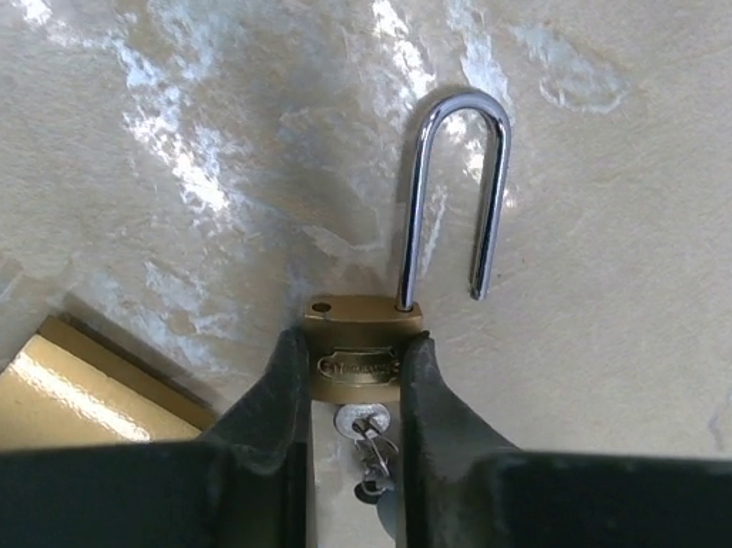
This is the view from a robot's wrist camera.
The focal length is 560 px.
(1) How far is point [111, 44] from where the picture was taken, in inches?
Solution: 4.6 inches
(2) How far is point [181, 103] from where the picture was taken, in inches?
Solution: 4.8 inches
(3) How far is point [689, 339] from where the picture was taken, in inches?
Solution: 6.5 inches
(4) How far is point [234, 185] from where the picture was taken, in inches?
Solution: 5.2 inches
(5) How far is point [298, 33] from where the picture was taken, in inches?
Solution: 4.7 inches
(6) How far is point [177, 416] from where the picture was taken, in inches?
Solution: 5.7 inches
